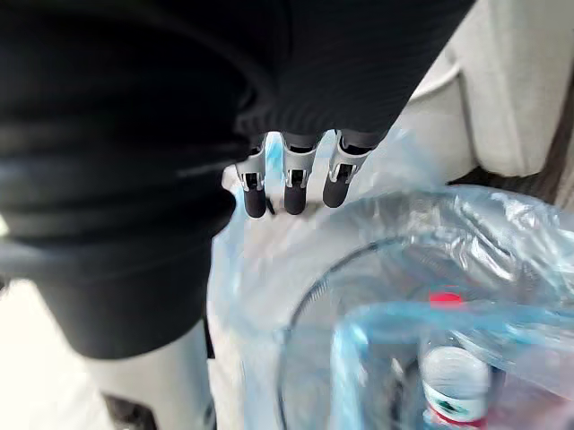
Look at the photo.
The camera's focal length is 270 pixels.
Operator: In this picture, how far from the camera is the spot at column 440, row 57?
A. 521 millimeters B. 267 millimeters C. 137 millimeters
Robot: B
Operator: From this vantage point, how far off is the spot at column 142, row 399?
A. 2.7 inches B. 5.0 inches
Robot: A
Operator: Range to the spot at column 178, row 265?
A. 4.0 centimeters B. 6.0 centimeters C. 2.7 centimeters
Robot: B
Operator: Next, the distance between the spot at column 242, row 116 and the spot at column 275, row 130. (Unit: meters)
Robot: 0.017 meters
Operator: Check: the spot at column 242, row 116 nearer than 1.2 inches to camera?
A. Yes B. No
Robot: B
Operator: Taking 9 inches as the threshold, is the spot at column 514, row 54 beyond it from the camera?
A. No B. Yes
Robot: B
